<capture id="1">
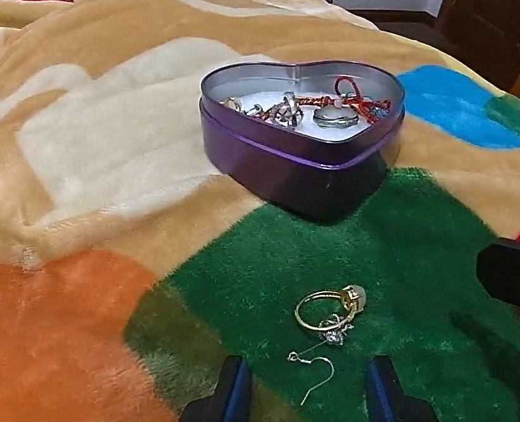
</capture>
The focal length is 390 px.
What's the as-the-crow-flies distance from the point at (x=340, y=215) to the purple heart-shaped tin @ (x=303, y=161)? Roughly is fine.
30 mm
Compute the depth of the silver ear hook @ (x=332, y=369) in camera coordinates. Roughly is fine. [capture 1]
114 mm
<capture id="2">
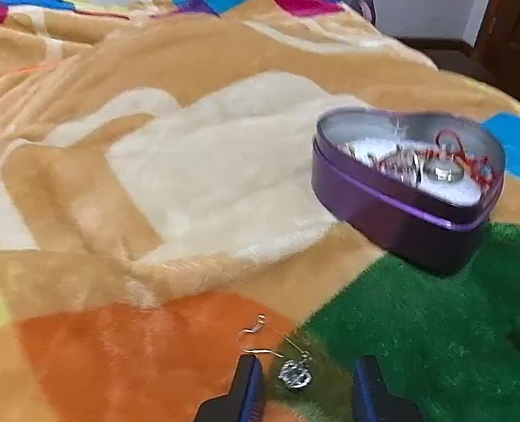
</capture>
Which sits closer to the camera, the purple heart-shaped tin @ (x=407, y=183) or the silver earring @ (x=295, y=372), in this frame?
the silver earring
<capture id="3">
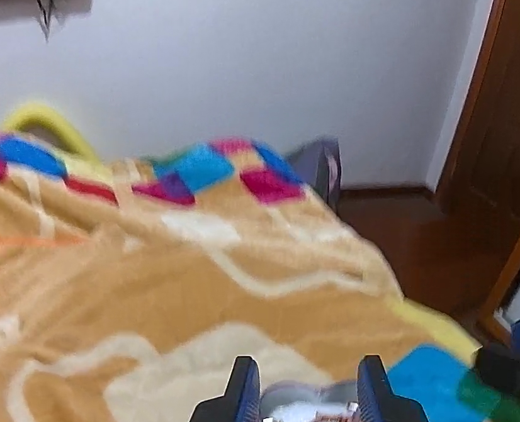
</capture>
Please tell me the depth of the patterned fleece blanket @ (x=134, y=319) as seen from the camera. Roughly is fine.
326 mm
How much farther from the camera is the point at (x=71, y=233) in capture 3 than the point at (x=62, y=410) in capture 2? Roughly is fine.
416 mm
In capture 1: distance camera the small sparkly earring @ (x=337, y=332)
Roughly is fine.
123 mm
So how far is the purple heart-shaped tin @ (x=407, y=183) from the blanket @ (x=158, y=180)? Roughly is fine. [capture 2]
124 mm
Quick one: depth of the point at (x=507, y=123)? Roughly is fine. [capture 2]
255 mm
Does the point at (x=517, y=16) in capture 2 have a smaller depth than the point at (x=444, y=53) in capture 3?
yes
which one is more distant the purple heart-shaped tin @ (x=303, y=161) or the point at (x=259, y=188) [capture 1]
the point at (x=259, y=188)
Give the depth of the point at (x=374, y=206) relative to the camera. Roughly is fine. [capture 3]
2070 mm
